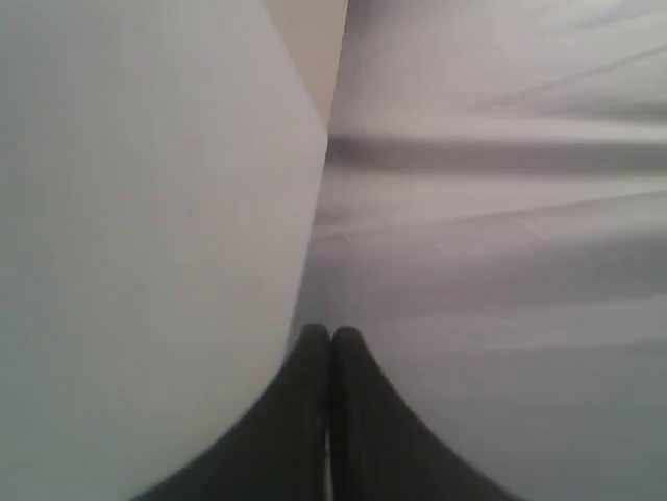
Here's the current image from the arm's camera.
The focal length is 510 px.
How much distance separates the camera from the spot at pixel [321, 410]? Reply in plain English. 8.5 centimeters or so.
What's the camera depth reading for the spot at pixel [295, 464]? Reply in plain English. I'd say 6.5 centimeters.
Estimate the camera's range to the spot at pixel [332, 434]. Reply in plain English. Looks like 9.9 centimeters.
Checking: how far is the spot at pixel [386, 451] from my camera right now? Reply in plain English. Somewhere near 7.0 centimeters.
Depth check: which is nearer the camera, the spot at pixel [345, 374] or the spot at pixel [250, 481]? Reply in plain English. Looks like the spot at pixel [250, 481].
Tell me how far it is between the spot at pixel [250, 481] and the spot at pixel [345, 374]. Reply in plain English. They're about 3.4 centimeters apart.
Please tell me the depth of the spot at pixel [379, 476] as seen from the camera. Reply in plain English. 6.3 centimeters.
